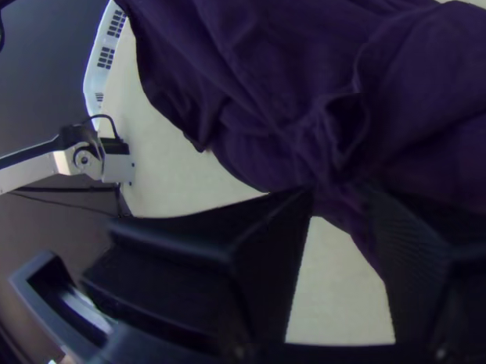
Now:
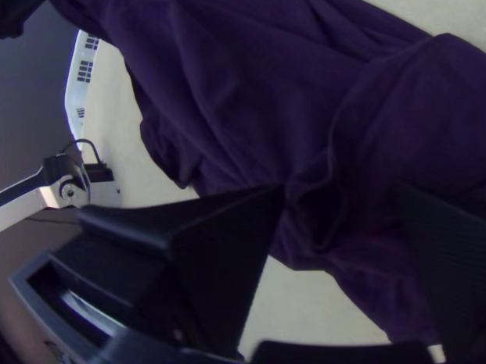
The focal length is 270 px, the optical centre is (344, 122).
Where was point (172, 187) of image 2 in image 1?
[189, 152]
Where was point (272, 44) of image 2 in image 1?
[301, 7]
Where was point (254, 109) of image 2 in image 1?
[281, 60]
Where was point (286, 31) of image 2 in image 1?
out of view
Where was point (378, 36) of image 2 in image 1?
[396, 2]
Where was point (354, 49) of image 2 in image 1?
[374, 12]
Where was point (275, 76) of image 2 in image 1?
[302, 33]
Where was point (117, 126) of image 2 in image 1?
[137, 101]
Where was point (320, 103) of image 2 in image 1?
[342, 54]
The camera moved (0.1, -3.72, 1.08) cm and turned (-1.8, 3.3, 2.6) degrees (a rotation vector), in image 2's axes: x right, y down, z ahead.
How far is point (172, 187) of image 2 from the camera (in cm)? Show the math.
Same point in image 1: (189, 152)
Lens distortion: too large to triangulate
Depth ≈ 25.3 cm
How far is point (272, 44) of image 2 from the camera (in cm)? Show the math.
Same point in image 1: (301, 7)
Lens distortion: too large to triangulate
Depth ≈ 16.6 cm
